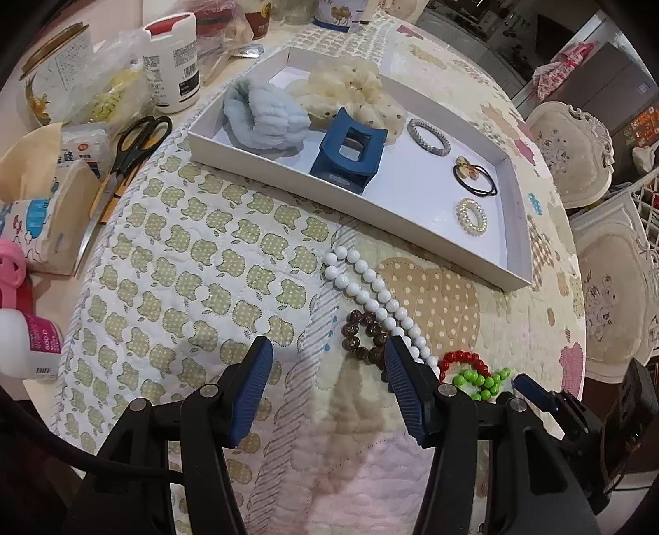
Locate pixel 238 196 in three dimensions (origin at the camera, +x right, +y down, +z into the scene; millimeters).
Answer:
(-70, -61, 178)

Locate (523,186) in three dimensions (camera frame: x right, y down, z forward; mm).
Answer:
(327, -152, 315)

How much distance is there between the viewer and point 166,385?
0.421 ft

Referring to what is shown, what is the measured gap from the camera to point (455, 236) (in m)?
0.222

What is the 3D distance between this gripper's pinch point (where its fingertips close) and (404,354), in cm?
4.4

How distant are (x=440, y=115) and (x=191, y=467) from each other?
385 millimetres

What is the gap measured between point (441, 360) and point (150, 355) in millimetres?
217

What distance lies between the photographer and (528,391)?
0.578ft

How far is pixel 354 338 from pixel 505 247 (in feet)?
0.718

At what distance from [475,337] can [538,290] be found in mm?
152

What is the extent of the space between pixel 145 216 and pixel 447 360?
0.263 m

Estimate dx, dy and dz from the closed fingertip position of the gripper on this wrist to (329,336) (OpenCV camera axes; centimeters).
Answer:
(0.0, 0.5, 3.7)

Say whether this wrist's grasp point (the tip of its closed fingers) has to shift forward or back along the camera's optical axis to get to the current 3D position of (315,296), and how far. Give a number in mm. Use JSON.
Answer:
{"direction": "forward", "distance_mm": 43}

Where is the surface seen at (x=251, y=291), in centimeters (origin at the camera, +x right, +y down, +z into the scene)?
(-5.2, 1.0, 16.2)

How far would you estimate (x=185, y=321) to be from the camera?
0.144 m

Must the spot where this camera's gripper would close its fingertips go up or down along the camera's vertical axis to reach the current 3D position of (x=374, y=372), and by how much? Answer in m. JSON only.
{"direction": "down", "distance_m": 0.033}

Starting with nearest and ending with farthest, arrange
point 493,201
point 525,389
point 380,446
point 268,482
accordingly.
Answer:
1. point 268,482
2. point 380,446
3. point 525,389
4. point 493,201

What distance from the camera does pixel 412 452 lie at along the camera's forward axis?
6.16 inches

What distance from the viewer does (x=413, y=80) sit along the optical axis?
0.317m

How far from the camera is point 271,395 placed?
14.6 cm

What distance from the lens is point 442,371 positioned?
178mm

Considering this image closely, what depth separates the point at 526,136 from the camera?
16.53 inches

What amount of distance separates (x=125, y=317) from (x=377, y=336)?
0.590ft

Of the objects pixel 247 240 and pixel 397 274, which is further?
pixel 397 274

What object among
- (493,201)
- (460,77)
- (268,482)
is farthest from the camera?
(460,77)

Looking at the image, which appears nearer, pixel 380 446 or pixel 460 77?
pixel 380 446

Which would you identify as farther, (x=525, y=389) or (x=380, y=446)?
(x=525, y=389)
